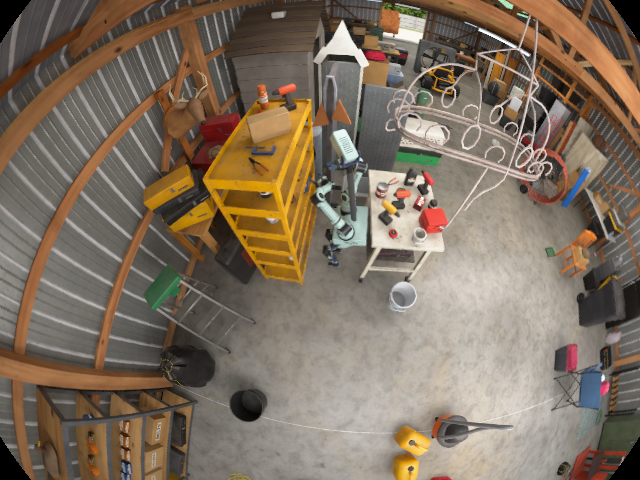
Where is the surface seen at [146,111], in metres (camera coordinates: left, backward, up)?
(1.644, -1.450, 1.217)

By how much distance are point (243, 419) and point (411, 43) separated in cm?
1691.6

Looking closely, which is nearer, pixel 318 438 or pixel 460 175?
pixel 318 438

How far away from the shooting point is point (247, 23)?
1967 mm

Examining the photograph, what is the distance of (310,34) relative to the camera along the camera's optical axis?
192.4 cm

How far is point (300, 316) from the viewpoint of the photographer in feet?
7.971

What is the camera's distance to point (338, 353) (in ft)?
7.299

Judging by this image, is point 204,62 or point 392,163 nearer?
point 204,62

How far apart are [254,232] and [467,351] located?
273.9cm

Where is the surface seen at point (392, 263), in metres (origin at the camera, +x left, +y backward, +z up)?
(-0.905, -2.717, -0.293)

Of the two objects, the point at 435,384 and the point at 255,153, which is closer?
the point at 255,153

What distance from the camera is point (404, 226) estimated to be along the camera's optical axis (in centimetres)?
185.0

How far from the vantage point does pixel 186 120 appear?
5.341ft

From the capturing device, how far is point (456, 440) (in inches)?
50.94

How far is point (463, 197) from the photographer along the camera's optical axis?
10.631 ft

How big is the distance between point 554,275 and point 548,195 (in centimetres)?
168.0

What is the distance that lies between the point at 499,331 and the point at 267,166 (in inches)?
130.42

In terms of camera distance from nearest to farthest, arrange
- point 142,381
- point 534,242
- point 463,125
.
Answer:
point 142,381 → point 534,242 → point 463,125

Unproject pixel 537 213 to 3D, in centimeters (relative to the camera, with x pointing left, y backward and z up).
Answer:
(-449.9, -311.8, 54.8)

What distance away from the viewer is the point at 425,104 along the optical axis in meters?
3.913

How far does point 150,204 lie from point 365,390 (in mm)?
2787

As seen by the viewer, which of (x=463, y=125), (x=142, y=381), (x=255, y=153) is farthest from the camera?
(x=463, y=125)

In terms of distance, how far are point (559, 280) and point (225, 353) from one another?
18.062ft
